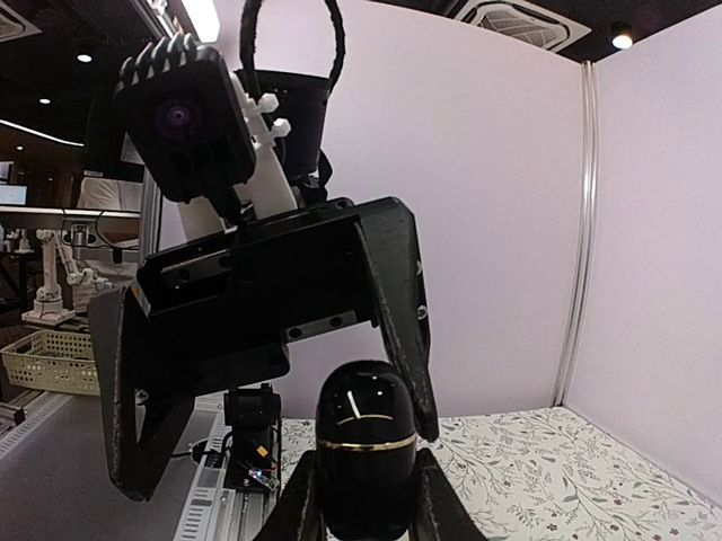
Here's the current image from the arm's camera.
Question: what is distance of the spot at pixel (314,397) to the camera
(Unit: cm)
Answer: 80.2 centimeters.

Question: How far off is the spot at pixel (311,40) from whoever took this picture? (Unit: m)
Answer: 0.717 meters.

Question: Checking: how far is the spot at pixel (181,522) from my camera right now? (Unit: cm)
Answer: 38.7 centimeters.

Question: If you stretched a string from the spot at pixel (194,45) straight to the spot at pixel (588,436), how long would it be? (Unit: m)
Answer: 0.923 meters.

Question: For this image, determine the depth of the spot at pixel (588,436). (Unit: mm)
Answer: 694 millimeters.

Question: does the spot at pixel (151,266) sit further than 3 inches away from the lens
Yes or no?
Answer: Yes.

